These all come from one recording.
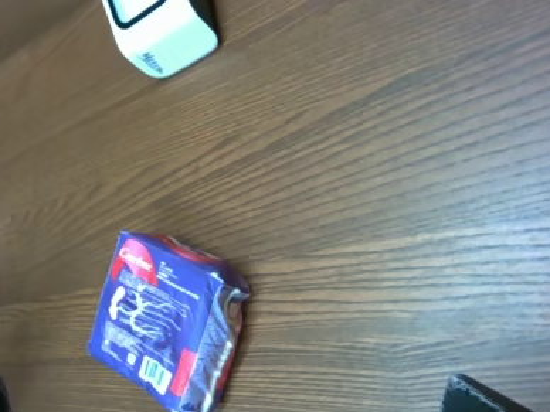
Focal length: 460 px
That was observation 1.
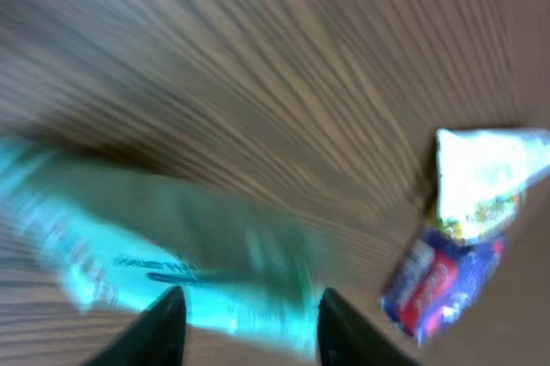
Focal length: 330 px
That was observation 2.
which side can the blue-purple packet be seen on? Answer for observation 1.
left

